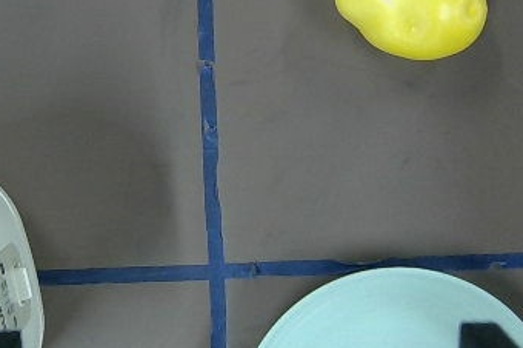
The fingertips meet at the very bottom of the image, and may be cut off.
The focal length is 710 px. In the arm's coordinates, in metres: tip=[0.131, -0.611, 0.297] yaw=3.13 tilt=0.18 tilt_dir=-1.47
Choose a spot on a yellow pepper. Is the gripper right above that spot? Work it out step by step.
Yellow pepper: pixel (414, 2)
Where the gripper would land: (214, 213)
Offset right in the picture ≈ 0.119 m
Offset up in the picture ≈ 0.125 m
Picture right, in the arm's axes = (cos(yaw), sin(yaw)) = (cos(3.13), sin(3.13)) = (-1.000, 0.012)
Picture up, in the arm's axes = (-sin(yaw), cos(yaw)) = (-0.012, -1.000)
Move = offset right · picture right + offset up · picture up = 0.119 · (-1.000, 0.012) + 0.125 · (-0.012, -1.000) = (-0.120, -0.124) m
New position = tip + move = (0.131, -0.611) + (-0.120, -0.124) = (0.011, -0.735) m
Distance to move = √((-0.120)² + (-0.124)²) = 0.173 m
Lined up (within 0.02 m)? 0.173 ≥ 0.02, so no
